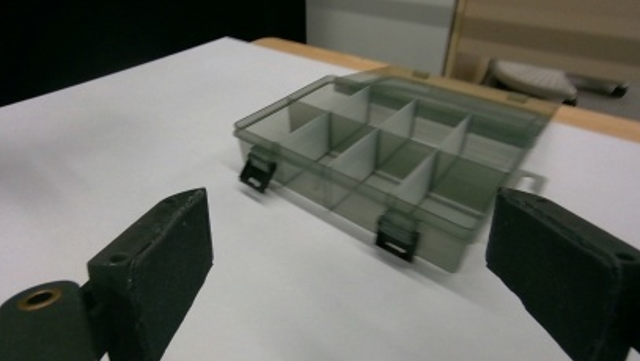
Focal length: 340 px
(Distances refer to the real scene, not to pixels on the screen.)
Question: What's the straight distance from the spot at (404, 244) over to the spot at (456, 212)?
Answer: 6.4 cm.

Question: What's the straight distance from the spot at (453, 303) over to the spot at (507, 27)?
Answer: 129.9 cm.

Question: What's the straight distance from the spot at (459, 76) over to the spot at (631, 30)?
Answer: 57.8 cm.

Question: Which has the lower depth value, the spot at (631, 30) or the spot at (507, 27)?
Answer: The spot at (631, 30).

